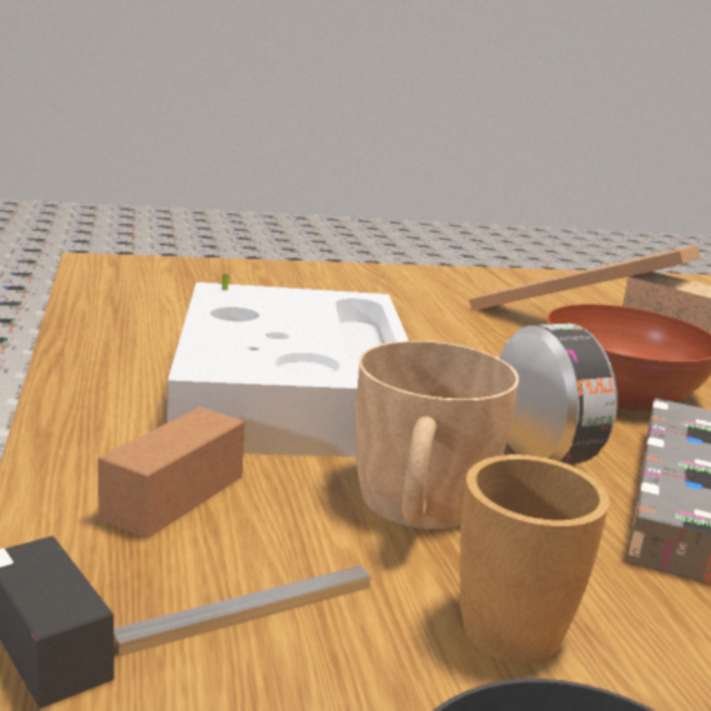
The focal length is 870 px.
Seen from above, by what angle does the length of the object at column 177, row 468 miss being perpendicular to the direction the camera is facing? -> 61 degrees
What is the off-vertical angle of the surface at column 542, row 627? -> 9 degrees
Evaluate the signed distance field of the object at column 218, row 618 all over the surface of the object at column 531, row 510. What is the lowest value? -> 0.043 m
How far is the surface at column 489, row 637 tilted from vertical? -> 12 degrees
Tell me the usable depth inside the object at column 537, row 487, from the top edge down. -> 0.063 m
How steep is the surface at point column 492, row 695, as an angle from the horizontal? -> 87 degrees
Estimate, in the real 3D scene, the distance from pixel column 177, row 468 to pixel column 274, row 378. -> 0.095 m
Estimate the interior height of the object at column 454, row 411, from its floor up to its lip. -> 0.070 m
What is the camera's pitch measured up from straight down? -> 70 degrees
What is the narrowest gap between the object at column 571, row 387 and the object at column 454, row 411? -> 0.035 m
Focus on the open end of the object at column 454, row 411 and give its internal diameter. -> 0.081 m
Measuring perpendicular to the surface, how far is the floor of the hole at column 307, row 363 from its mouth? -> 0.007 m
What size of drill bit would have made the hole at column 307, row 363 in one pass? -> 0.039 m
